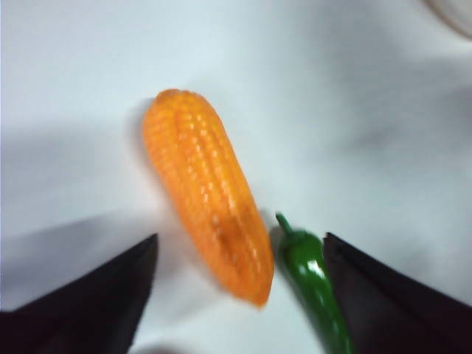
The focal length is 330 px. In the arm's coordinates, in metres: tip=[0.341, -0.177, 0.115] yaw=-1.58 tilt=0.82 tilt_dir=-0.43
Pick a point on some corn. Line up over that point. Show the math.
Corn: pixel (206, 221)
Spot straight below the gripper: (182, 269)
Error right in the picture ≈ 0.003 m
Error up in the picture ≈ 0.022 m
Picture right, in the arm's axes = (cos(yaw), sin(yaw)) = (cos(-1.58), sin(-1.58)) = (-0.009, -1.000)
Picture up, in the arm's axes = (-sin(yaw), cos(yaw)) = (1.000, -0.009)
Move = error right × picture right + error up × picture up = 0.003 × (-0.009, -1.000) + 0.022 × (1.000, -0.009) = (0.022, -0.003) m
Goal = tip + move = (0.341, -0.177) + (0.022, -0.003) = (0.363, -0.180) m
Length of the move = √(0.022² + (-0.003)²) = 0.022 m
Lined up already (within 0.02 m)? 0.022 ≥ 0.02, so no
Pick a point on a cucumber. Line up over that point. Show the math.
Cucumber: pixel (313, 284)
Spot straight below the gripper: (182, 269)
Error right in the picture ≈ 0.074 m
Error up in the picture ≈ -0.009 m
Picture right, in the arm's axes = (cos(yaw), sin(yaw)) = (cos(-1.58), sin(-1.58)) = (-0.009, -1.000)
Picture up, in the arm's axes = (-sin(yaw), cos(yaw)) = (1.000, -0.009)
Move = error right × picture right + error up × picture up = 0.074 × (-0.009, -1.000) + (-0.009) × (1.000, -0.009) = (-0.010, -0.074) m
Goal = tip + move = (0.341, -0.177) + (-0.010, -0.074) = (0.331, -0.251) m
Length of the move = √((-0.010)² + (-0.074)²) = 0.075 m
Lined up already (within 0.02 m)? 0.075 ≥ 0.02, so no
